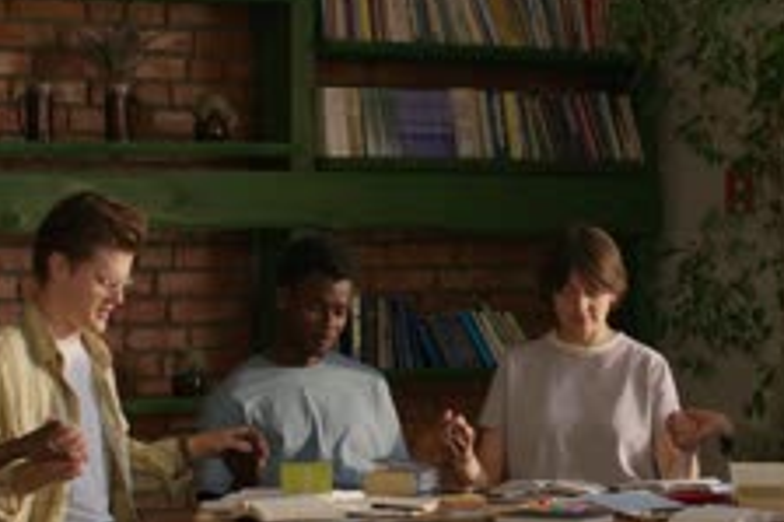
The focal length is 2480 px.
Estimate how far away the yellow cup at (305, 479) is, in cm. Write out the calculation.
Endpoints: (278, 476), (333, 476)
Real size ~ 11.4 cm
Size in the image = 333 - 278 = 55 px
Distance from the camera = focal length * real size / size in the image = 2480 * 11.4 / 55 = 514.0 cm
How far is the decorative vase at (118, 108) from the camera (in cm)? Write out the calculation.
Endpoints: (118, 81), (119, 141)
Real size ~ 18.0 cm
Size in the image = sqrt((119 - 118)**2 + (141 - 81)**2) = 60 px
Distance from the camera = focal length * real size / size in the image = 2480 * 18.0 / 60 = 744.0 cm
